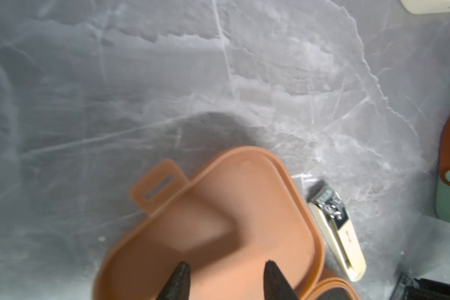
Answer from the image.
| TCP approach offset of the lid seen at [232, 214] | 2.7 centimeters |
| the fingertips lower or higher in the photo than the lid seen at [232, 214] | lower |
